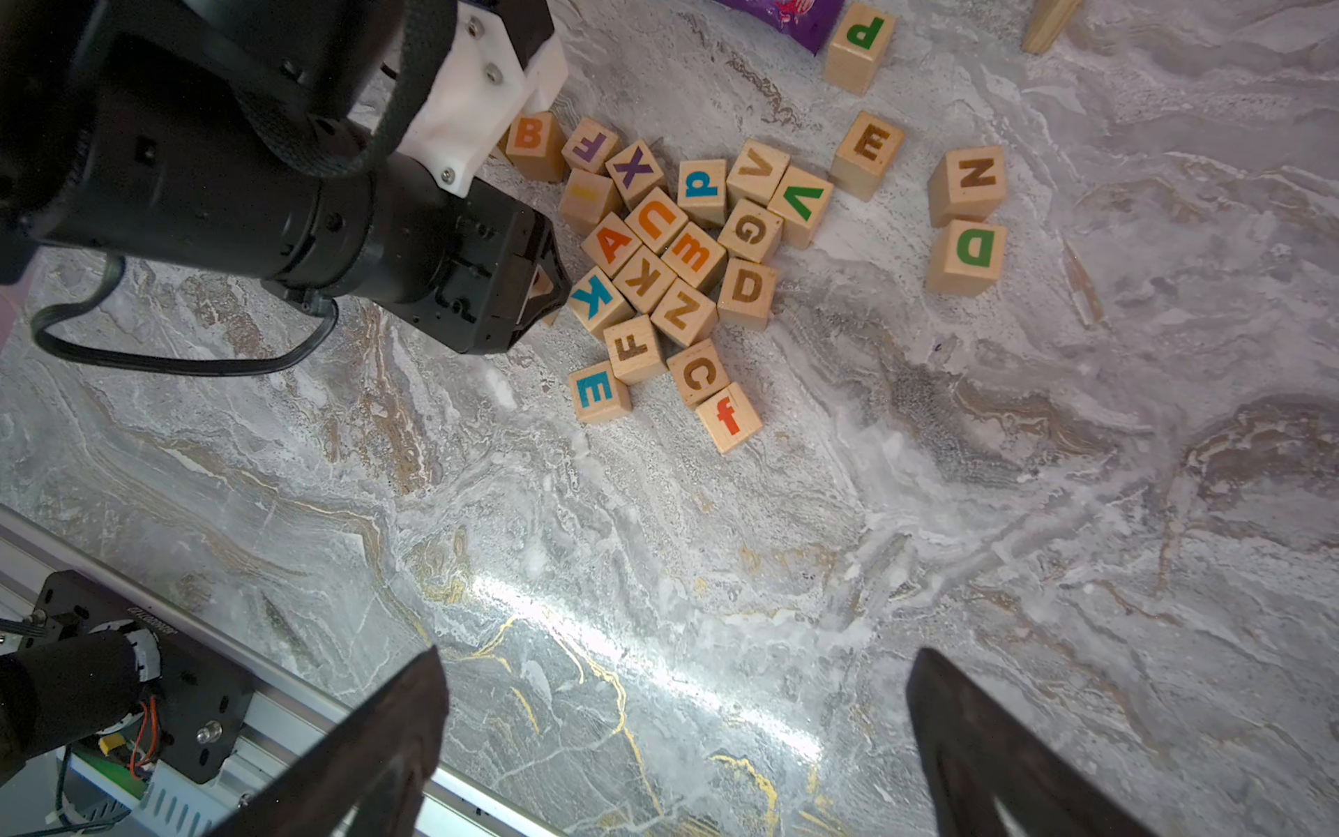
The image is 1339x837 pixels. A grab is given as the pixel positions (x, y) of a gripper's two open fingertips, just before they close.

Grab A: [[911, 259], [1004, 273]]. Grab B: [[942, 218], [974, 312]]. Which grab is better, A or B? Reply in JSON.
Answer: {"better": "A", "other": "blocked"}

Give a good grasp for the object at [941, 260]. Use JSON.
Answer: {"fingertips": [[911, 245], [1006, 285]]}

